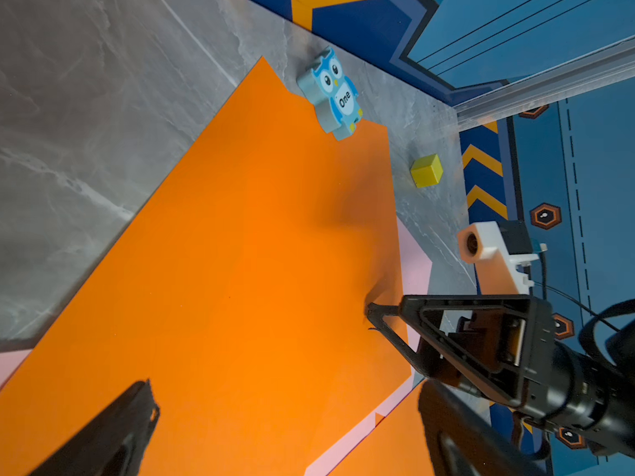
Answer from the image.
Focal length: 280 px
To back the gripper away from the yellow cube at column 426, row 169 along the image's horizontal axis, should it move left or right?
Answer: Left
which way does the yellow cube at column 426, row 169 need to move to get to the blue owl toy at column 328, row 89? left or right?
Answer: Left
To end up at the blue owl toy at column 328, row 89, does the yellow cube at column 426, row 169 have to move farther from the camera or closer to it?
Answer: Closer
